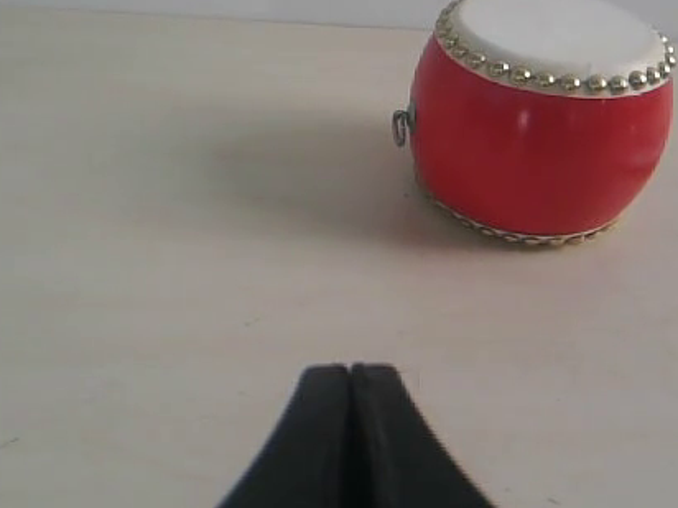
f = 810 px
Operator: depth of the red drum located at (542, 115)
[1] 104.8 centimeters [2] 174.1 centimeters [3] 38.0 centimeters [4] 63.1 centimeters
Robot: 3
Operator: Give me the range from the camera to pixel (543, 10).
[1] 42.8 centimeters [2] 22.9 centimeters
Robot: 1
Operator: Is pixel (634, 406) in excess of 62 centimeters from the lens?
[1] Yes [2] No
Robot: 2
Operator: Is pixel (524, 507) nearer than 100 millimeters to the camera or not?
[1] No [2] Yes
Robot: 1
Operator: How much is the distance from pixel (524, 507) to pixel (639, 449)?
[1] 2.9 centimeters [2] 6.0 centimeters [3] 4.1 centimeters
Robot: 2
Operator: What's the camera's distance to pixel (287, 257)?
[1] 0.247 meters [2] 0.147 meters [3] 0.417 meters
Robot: 3
